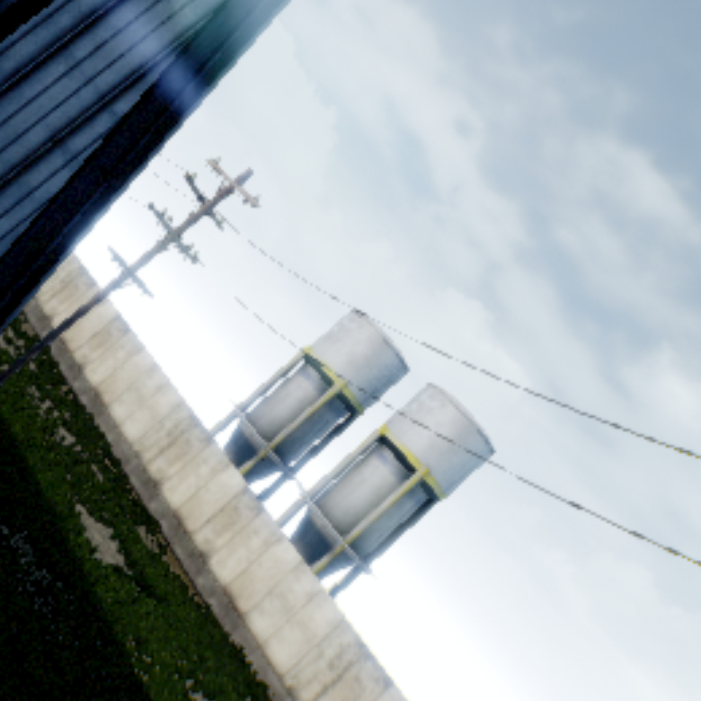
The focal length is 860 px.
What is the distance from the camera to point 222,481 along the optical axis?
34203 mm

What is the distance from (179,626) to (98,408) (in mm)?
13784

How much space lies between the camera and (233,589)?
32211mm

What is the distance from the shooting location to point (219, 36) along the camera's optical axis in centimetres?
1323

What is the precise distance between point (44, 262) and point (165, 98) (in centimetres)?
337

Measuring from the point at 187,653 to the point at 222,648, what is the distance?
13.8 feet

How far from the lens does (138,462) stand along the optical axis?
3550 cm

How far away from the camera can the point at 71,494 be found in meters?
26.3

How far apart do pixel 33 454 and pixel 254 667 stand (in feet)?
37.4

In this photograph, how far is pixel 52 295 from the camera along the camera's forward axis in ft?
134

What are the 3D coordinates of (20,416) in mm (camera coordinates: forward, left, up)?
(25875, 10169, -1956)

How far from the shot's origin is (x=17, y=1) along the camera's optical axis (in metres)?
10.6

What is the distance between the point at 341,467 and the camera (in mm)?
39808

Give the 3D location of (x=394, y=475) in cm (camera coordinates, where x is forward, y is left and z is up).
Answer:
(3929, -165, -516)

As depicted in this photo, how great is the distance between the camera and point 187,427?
35.7 m

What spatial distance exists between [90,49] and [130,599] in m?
15.9

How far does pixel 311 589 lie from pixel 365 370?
42.5 ft

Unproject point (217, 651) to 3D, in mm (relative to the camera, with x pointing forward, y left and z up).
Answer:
(28414, 4383, -9183)
